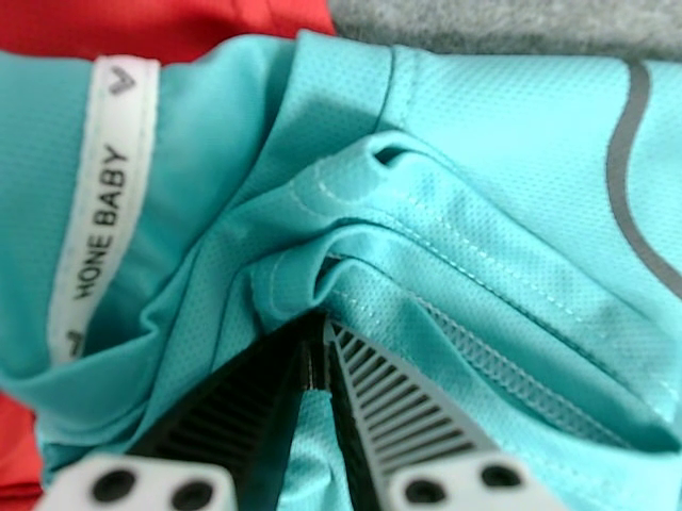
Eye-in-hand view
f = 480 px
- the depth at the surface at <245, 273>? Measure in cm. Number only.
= 12.0
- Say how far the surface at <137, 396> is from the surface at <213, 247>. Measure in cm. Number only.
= 4.2
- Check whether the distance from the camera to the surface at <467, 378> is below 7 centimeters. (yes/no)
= No
